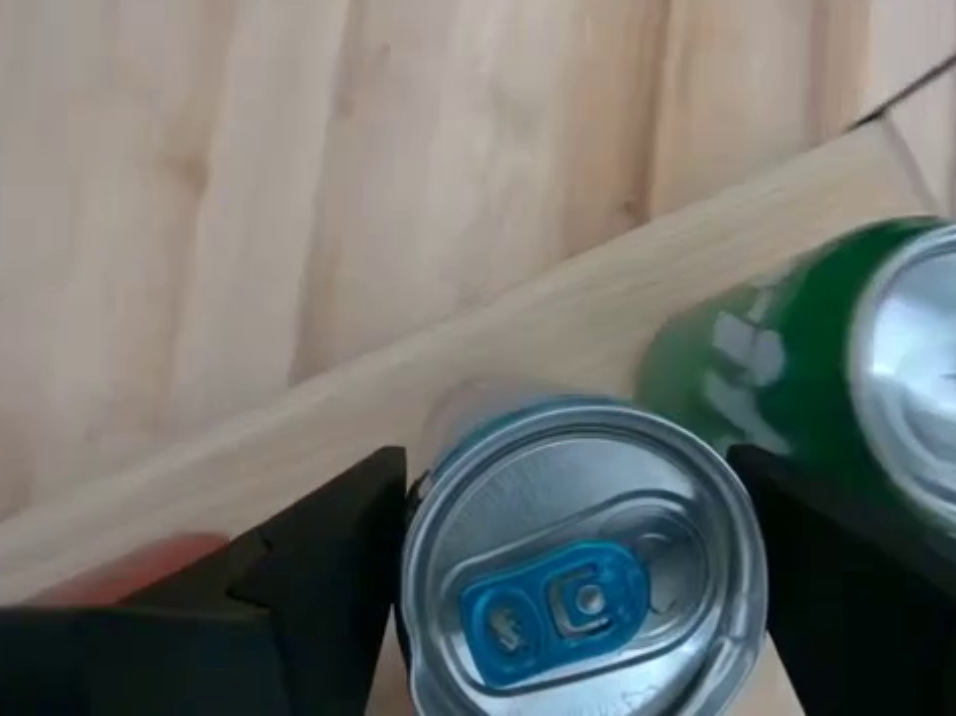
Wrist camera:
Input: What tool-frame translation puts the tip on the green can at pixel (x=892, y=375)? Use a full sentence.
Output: From the current fingertip position, the green can at pixel (x=892, y=375) is reached by moving 0.052 m to the right, 0.015 m up and 0.004 m forward.
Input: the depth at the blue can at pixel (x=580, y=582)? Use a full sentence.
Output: Measured from the camera, the blue can at pixel (x=580, y=582) is 0.085 m away.
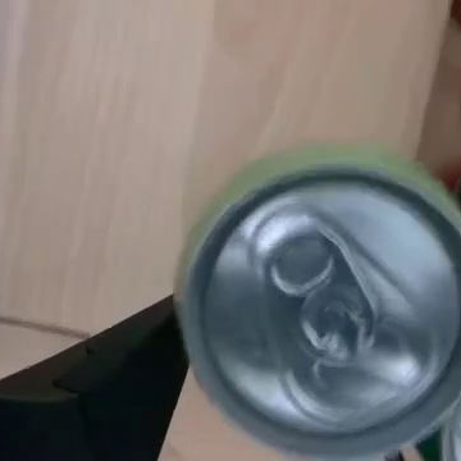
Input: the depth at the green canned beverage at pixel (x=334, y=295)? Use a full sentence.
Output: Measured from the camera, the green canned beverage at pixel (x=334, y=295) is 0.082 m away.
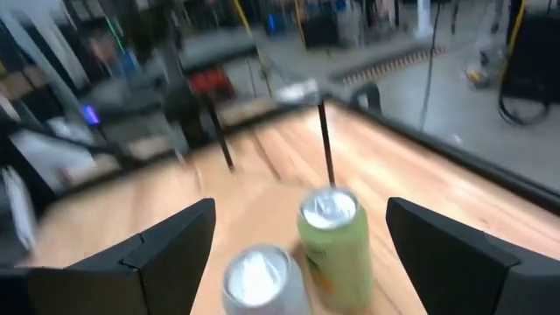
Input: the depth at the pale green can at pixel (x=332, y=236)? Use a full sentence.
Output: Measured from the camera, the pale green can at pixel (x=332, y=236) is 0.238 m away.
